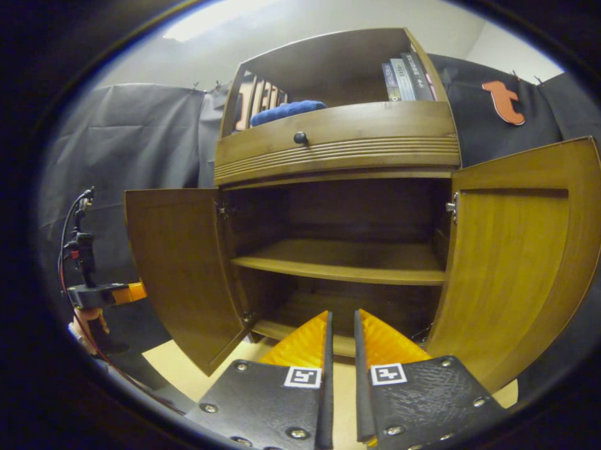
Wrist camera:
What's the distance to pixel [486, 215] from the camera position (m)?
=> 0.145
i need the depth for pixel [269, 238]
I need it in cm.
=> 66.5
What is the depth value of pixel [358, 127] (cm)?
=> 30.3
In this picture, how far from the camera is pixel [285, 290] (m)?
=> 0.719
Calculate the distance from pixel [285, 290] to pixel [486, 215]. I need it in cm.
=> 69.5
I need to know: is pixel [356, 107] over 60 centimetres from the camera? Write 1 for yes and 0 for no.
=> 0
